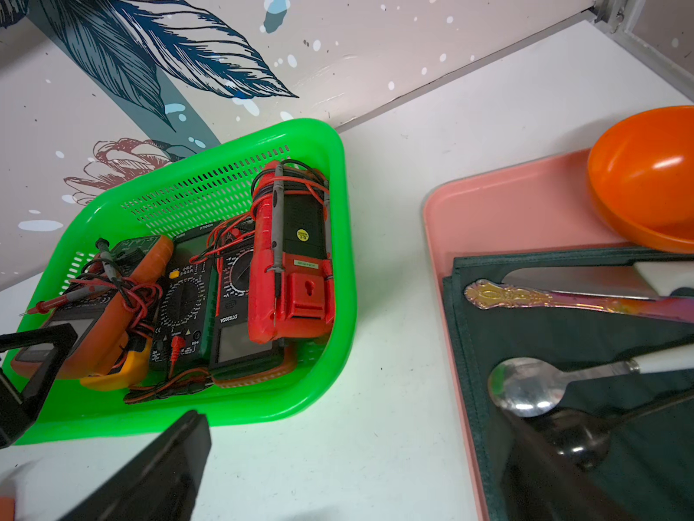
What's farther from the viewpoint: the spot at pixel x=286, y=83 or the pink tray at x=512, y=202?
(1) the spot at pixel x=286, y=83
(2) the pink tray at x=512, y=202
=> (1)
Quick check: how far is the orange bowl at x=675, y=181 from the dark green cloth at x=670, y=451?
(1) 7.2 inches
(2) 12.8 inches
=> (1)
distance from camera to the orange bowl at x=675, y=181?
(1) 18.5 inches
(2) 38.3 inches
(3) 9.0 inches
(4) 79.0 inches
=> (3)
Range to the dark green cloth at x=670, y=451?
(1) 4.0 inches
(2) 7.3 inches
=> (2)
